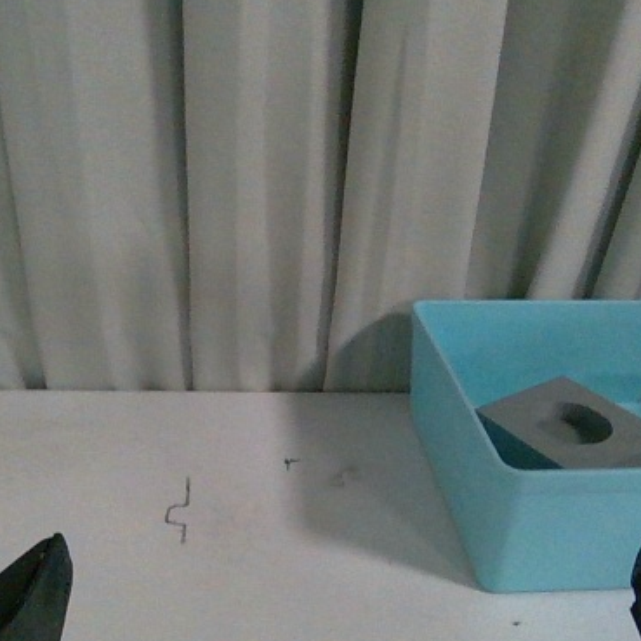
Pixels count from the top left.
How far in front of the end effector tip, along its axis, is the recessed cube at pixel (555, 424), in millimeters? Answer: about 324 mm
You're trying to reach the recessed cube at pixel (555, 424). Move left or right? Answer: right
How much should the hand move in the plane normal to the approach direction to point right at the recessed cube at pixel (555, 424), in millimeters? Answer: right 184 mm, down 183 mm
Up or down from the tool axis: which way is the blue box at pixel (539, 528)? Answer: down
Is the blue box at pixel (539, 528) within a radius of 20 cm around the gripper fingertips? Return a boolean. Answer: false
